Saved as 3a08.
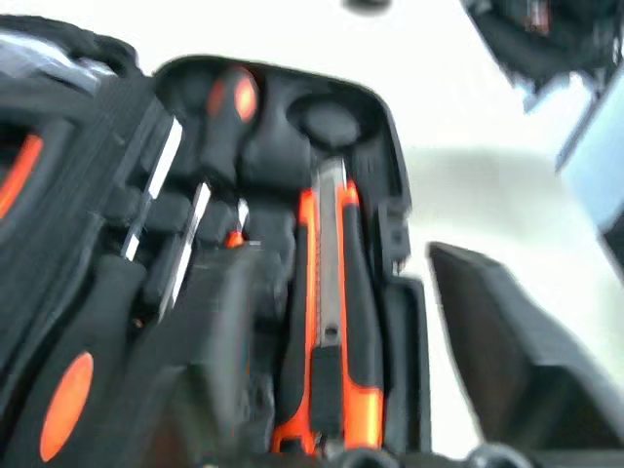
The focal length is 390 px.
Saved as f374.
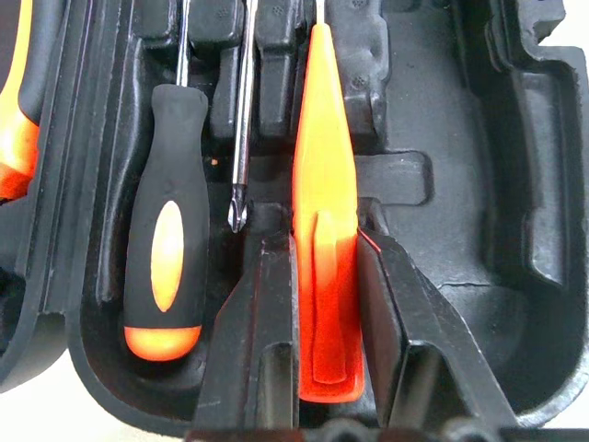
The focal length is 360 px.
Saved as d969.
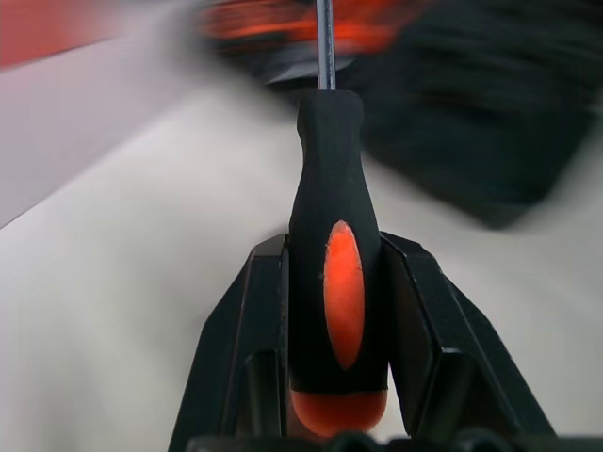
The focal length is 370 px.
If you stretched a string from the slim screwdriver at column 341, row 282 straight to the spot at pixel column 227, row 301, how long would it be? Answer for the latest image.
~23 millimetres.
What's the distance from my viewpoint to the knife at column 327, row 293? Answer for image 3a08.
~157 millimetres.
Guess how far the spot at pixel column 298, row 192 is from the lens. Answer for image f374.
~93 millimetres.
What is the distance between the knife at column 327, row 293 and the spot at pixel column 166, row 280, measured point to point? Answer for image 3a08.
~63 millimetres.
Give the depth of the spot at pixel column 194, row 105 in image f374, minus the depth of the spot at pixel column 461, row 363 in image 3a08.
31 millimetres.
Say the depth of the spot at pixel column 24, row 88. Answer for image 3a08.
~184 millimetres.
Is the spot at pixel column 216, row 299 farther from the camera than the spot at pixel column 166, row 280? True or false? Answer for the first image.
False.
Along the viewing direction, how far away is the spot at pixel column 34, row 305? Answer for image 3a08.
~128 millimetres.
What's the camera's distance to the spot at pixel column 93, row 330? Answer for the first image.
~129 millimetres.
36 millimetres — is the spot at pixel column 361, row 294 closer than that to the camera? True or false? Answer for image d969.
False.
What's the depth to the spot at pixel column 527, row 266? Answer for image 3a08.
~208 millimetres.
